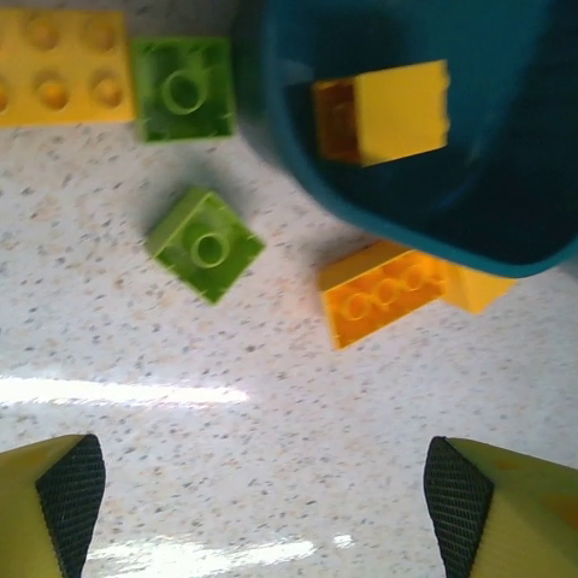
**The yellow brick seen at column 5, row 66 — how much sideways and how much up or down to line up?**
left: 74 mm, then up: 69 mm

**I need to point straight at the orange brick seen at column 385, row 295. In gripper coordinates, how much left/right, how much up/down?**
right: 55 mm, then down: 27 mm

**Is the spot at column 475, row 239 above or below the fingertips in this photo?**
above

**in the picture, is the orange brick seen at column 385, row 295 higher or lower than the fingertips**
higher

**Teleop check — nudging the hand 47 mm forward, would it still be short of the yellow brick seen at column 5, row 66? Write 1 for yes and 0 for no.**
1

